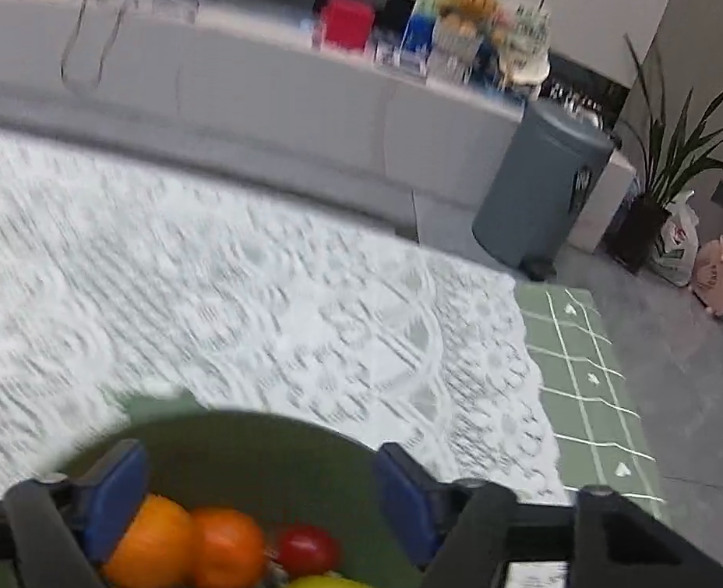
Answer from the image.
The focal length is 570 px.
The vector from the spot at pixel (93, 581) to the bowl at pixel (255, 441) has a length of 19.6 cm.
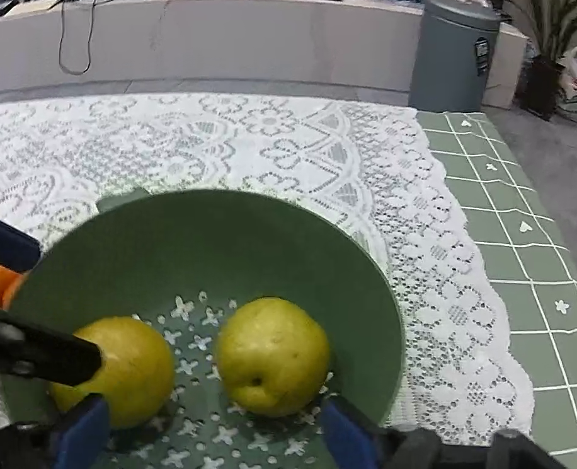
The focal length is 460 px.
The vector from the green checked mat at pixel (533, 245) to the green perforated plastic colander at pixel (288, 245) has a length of 26.1 cm.
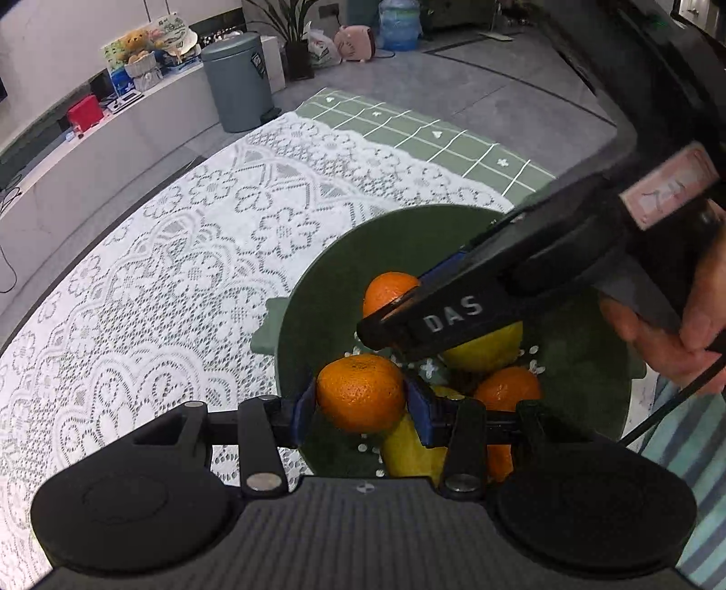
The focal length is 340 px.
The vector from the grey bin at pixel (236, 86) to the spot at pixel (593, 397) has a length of 143.6 cm.
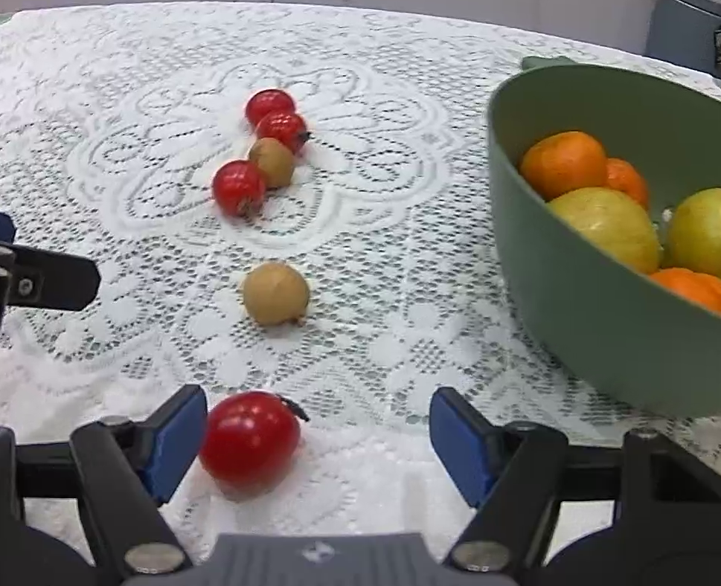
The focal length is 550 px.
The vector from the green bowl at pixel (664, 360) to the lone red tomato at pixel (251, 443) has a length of 13.7 cm.
